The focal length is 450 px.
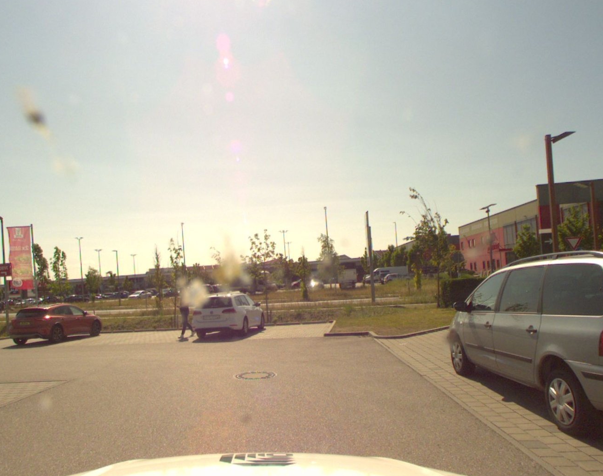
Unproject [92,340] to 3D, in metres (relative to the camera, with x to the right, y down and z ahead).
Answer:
(-8.01, 3.84, 16.01)

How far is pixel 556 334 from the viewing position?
463 cm

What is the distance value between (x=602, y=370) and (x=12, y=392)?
7691 mm

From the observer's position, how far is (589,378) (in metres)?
4.17

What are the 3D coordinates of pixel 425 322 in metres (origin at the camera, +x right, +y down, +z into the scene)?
(3.83, 2.70, 14.63)

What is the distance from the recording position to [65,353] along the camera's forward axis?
12.1 m

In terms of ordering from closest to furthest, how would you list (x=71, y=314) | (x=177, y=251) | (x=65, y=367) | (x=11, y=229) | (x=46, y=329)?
1. (x=65, y=367)
2. (x=46, y=329)
3. (x=71, y=314)
4. (x=177, y=251)
5. (x=11, y=229)

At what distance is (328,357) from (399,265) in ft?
227

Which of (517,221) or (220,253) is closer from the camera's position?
(220,253)

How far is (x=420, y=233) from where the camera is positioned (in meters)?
23.4

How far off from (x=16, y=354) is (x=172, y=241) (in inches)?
511

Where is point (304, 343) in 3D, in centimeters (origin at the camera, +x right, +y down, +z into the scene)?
(2, 276, 1168)

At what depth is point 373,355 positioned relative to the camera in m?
9.32

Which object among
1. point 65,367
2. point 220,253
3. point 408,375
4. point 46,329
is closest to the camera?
point 408,375

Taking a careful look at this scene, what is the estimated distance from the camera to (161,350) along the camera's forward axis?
1148 centimetres

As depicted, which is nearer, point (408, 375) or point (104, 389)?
point (104, 389)

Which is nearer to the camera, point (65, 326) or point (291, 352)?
point (291, 352)

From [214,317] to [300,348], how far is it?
444 cm

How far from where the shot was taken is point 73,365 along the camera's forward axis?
368 inches

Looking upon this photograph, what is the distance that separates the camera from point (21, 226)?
87.3ft

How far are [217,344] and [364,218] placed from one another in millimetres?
21501

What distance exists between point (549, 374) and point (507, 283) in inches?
53.4

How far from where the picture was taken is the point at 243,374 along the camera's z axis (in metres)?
7.59
